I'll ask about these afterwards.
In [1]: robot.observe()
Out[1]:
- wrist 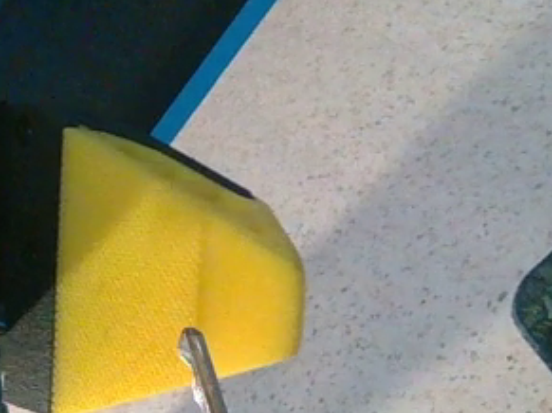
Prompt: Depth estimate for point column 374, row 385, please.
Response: 34.2 cm

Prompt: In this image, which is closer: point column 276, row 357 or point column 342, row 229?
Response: point column 276, row 357

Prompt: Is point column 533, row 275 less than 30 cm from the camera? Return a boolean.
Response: true

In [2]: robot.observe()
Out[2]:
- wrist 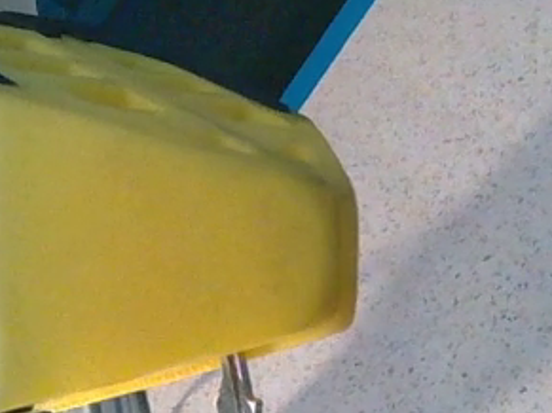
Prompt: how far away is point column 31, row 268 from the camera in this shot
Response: 7.0 cm

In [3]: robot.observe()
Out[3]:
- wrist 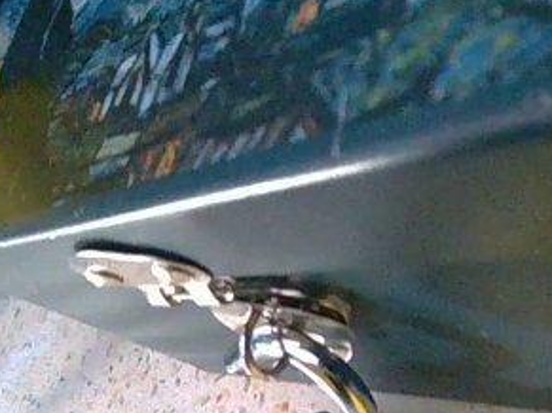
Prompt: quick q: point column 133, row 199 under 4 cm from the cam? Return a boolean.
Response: false

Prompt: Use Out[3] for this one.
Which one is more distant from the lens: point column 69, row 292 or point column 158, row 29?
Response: point column 69, row 292

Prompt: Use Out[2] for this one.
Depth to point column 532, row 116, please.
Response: 39.7 cm

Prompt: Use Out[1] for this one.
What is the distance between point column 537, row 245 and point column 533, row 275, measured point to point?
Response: 10.6 cm

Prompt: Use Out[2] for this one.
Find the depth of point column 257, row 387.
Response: 48.1 cm

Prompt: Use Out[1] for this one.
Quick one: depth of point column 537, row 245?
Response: 32.1 cm

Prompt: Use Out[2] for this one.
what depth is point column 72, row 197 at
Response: 7.0 cm

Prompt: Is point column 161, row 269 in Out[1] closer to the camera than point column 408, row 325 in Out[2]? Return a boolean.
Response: true

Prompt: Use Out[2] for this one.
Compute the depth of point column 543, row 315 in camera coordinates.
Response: 32.4 cm

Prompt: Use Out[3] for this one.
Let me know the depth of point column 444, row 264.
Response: 5.6 cm

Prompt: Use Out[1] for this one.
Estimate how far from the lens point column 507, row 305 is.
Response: 31.5 cm

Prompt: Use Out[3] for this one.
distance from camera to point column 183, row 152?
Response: 6.2 cm

